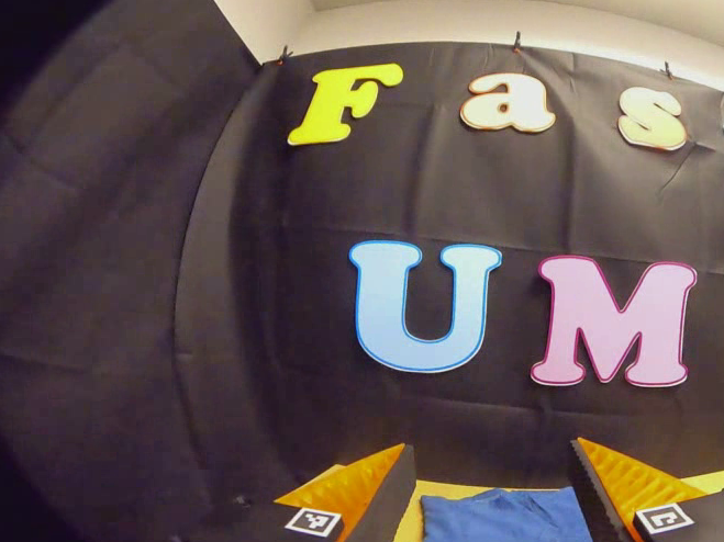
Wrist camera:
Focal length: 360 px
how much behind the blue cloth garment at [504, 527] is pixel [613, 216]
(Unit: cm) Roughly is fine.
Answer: About 19 centimetres
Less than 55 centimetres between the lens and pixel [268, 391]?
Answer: No
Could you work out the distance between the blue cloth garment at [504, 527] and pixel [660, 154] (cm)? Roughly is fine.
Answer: About 102 centimetres
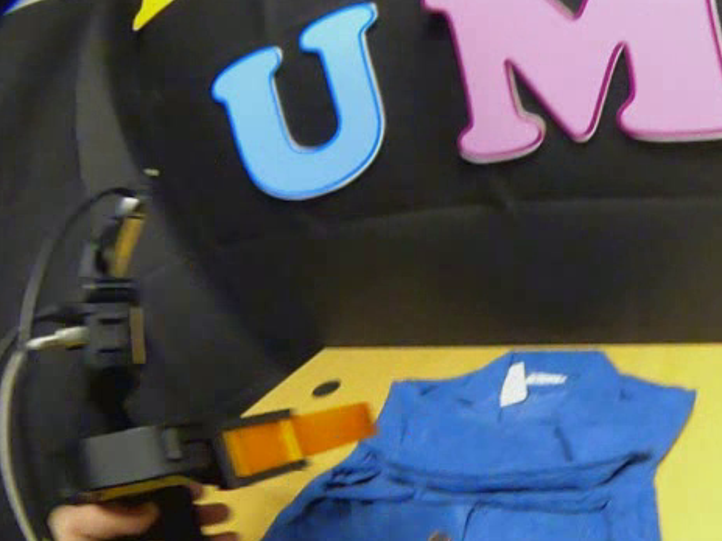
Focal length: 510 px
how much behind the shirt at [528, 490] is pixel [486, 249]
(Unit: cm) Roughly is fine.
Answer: About 29 centimetres
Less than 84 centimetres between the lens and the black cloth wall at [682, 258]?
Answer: Yes
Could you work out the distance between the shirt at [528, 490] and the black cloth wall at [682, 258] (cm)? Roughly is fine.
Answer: About 37 centimetres
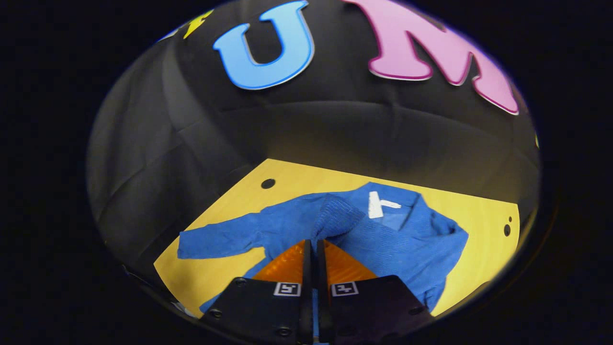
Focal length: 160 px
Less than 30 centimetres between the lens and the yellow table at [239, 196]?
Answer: No
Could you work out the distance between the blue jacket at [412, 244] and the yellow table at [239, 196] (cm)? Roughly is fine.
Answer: About 54 centimetres
